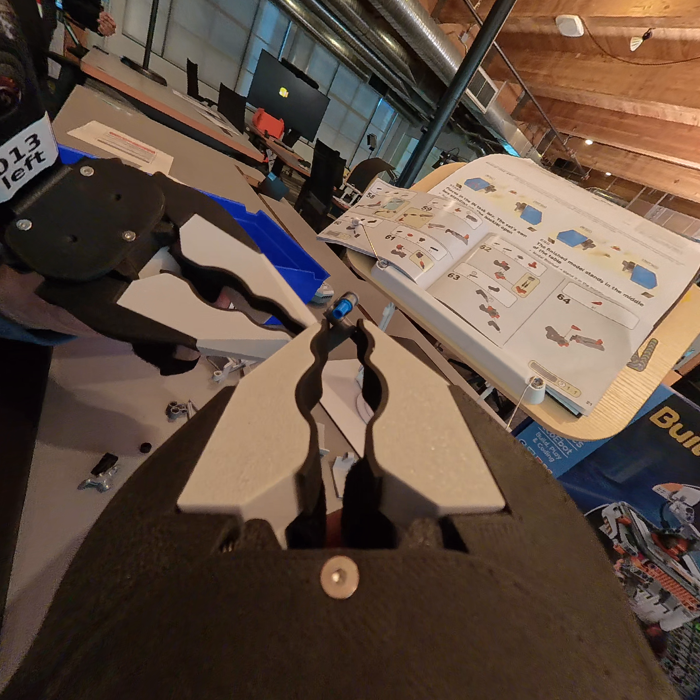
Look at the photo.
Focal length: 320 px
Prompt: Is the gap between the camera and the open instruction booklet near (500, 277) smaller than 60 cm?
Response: Yes.

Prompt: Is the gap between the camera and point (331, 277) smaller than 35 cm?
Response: No.

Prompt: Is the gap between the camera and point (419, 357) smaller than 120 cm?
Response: Yes.

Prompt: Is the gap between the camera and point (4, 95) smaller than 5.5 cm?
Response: No.

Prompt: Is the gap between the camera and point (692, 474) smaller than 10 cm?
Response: No.

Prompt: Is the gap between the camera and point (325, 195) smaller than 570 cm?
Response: Yes.

